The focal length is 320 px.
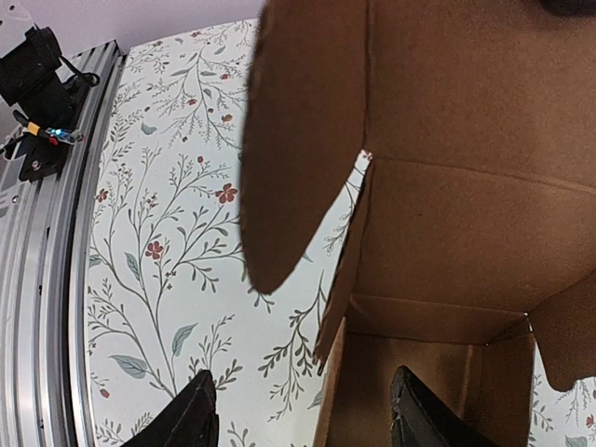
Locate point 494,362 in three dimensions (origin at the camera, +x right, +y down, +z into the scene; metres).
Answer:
(0.126, 0.091, 0.165)

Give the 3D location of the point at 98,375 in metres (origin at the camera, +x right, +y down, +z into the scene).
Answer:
(-0.150, 0.115, 0.185)

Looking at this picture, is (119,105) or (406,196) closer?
(406,196)

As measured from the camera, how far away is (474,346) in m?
0.19

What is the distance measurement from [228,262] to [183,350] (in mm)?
74

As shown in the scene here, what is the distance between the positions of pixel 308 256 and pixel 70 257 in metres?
0.22

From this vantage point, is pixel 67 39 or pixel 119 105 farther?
pixel 67 39

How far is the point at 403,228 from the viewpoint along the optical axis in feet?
0.32

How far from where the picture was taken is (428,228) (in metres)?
0.10

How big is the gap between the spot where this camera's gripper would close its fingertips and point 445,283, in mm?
73

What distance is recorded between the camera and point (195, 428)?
0.235 ft

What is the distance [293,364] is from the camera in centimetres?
19.6

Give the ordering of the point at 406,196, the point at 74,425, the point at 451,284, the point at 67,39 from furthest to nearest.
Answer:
the point at 67,39
the point at 74,425
the point at 451,284
the point at 406,196

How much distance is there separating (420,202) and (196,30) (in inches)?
21.71

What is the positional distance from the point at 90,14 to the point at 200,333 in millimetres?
552

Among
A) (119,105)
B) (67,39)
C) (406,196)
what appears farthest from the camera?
(67,39)

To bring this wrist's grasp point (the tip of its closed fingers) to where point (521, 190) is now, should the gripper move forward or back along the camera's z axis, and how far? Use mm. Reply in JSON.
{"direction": "back", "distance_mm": 20}

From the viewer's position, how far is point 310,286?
0.23 metres

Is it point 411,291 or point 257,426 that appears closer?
point 411,291

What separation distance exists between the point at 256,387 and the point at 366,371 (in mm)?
72

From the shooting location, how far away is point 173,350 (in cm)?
19.9

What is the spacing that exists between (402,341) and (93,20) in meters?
0.64

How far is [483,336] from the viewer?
171 millimetres

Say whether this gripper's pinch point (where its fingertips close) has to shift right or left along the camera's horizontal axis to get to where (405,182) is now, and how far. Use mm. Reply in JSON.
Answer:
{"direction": "right", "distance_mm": 27}

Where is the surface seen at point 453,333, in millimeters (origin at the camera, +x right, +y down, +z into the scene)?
(96, 69, 172)

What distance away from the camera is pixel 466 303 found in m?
0.14

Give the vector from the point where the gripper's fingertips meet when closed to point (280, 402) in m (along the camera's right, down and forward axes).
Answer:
(-0.013, 0.065, 0.090)
